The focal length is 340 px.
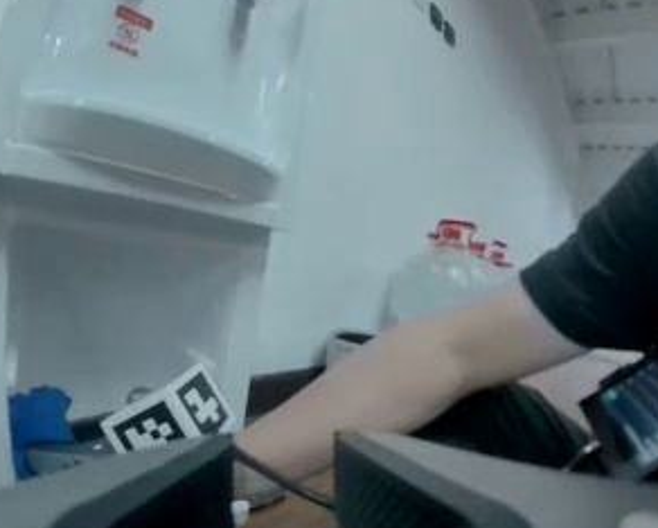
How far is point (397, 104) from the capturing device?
992 mm

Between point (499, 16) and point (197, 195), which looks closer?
point (197, 195)

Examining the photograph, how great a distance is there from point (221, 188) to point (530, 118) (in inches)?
99.63

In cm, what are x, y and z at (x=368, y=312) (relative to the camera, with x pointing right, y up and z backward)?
(11.4, -13.7, -97.1)

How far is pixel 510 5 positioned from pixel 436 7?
4.400 feet

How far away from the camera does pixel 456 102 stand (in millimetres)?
1284

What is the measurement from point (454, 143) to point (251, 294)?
1.173m

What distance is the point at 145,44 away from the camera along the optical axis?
0.238m

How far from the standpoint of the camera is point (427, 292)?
3.164ft

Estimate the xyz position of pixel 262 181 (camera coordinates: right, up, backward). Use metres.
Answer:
(-0.060, 0.076, -0.303)

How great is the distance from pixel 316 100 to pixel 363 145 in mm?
191

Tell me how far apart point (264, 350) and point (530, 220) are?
212.0 centimetres

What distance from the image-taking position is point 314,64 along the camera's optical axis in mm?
364

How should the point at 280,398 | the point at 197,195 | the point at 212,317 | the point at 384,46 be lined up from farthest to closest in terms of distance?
1. the point at 384,46
2. the point at 280,398
3. the point at 212,317
4. the point at 197,195

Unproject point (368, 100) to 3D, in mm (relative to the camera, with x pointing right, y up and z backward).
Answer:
(117, 446, -893)

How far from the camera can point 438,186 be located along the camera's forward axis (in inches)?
47.35

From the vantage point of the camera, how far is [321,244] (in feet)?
2.654

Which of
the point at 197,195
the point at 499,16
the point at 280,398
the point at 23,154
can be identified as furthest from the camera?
the point at 499,16

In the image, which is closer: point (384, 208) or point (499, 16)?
point (384, 208)

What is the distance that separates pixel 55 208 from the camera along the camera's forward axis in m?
0.210

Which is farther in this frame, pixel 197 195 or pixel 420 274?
pixel 420 274

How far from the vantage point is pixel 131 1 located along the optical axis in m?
0.221

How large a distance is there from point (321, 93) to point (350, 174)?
0.213m
